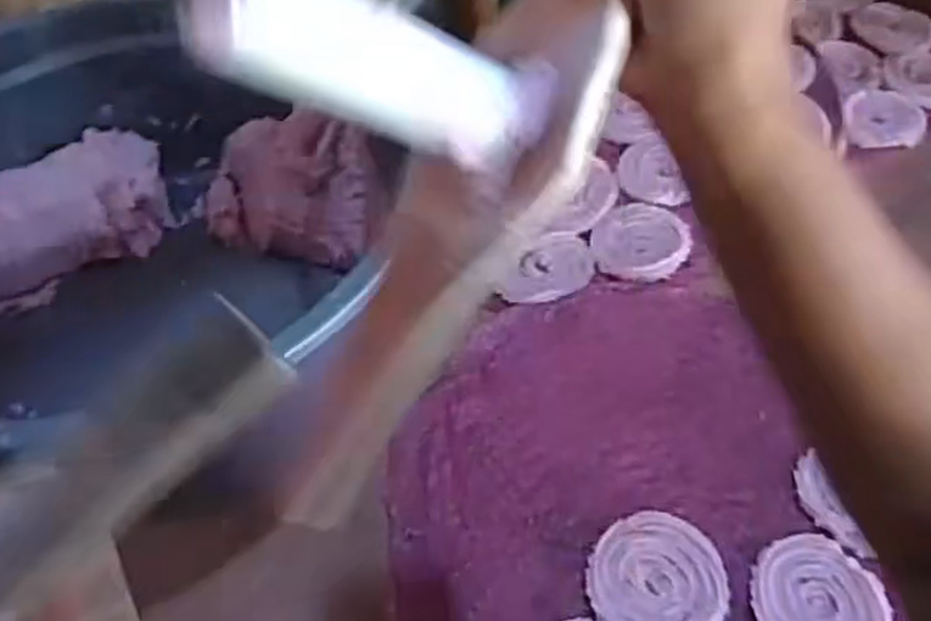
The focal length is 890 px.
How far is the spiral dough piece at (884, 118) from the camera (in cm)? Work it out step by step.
Edges: (842, 119), (927, 120)
True size ≈ 8.1 cm
Size in the image = √((927 − 842)² + (120 − 119)²) = 85 px
Depth = focal length × true size ÷ size in the image = 890 × 8.1 ÷ 85 = 84.8 cm
